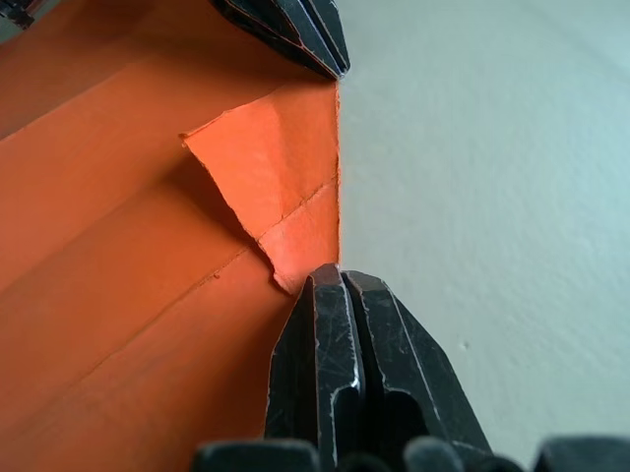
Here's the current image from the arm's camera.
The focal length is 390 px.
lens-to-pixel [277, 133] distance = 12 cm.
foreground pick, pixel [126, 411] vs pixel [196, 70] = Pixel [126, 411].
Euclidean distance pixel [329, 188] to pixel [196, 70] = 6 cm.
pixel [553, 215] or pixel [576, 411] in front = Pixel [576, 411].
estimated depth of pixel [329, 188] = 12 cm.
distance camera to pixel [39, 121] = 12 cm.
